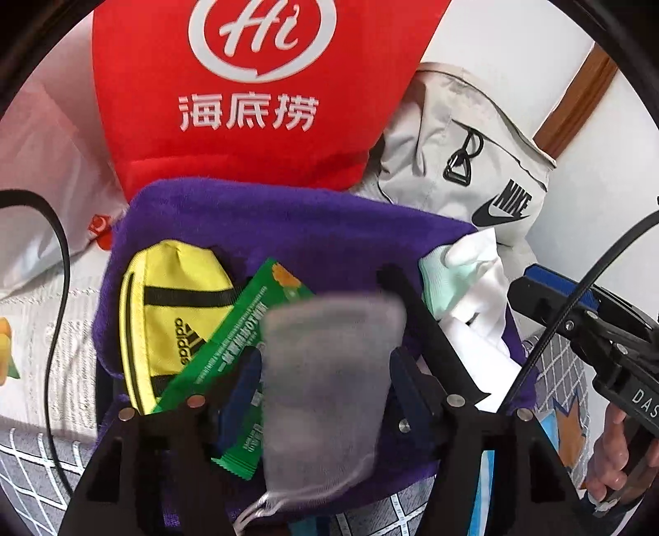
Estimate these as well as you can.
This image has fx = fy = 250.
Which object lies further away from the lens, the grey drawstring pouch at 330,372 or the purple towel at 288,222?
the purple towel
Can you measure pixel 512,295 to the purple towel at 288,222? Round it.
about 7 inches
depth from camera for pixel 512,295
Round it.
about 4 inches
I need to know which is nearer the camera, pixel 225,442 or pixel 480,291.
pixel 225,442
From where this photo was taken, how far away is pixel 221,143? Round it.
about 6 inches
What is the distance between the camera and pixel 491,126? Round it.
about 7 inches
